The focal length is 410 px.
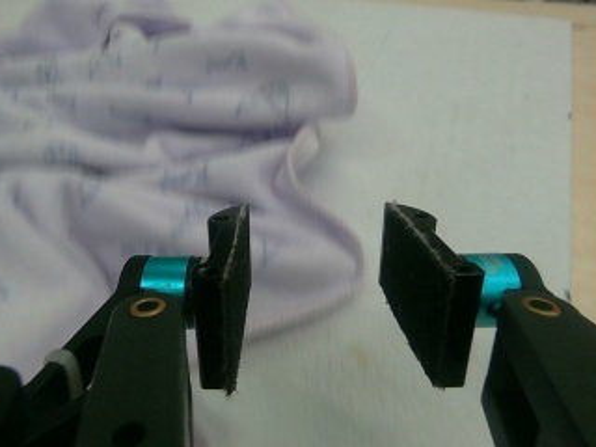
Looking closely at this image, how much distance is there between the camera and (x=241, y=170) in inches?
8.04

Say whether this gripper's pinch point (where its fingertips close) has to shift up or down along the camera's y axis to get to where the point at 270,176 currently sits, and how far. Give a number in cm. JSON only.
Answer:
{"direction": "up", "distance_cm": 3.1}

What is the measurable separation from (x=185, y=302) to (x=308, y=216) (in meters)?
0.122

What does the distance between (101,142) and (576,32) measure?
0.339m

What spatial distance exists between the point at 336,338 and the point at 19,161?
194 mm

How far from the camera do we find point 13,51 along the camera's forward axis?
284 millimetres

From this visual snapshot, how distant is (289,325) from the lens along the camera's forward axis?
0.166m

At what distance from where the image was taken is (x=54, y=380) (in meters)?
0.062

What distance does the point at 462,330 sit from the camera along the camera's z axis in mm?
75

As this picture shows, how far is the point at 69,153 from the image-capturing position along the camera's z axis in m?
0.218

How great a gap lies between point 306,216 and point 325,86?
7.2cm

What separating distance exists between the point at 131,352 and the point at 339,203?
15.8 centimetres

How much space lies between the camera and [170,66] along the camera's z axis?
23.1 centimetres

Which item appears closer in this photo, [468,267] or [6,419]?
[6,419]

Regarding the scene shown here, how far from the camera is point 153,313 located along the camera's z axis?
0.222ft

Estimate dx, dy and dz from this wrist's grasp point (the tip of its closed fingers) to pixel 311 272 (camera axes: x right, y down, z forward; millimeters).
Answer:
(4, 15, 68)

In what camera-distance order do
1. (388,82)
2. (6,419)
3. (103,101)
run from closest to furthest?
(6,419)
(103,101)
(388,82)

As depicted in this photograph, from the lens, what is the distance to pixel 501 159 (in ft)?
0.729

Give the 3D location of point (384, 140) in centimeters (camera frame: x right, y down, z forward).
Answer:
(4.9, -4.8, 23.6)

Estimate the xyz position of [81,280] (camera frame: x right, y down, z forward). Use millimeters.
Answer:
(-97, 25, 176)

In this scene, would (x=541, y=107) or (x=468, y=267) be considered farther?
(x=541, y=107)

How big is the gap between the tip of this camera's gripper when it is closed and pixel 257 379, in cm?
6.8

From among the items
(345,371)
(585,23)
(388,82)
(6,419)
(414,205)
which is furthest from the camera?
(585,23)

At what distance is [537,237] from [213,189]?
0.154 m

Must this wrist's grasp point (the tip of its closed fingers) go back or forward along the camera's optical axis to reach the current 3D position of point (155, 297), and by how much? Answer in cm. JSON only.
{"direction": "back", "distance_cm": 4.1}

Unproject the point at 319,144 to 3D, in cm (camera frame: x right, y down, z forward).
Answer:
(1.2, -4.5, 23.3)
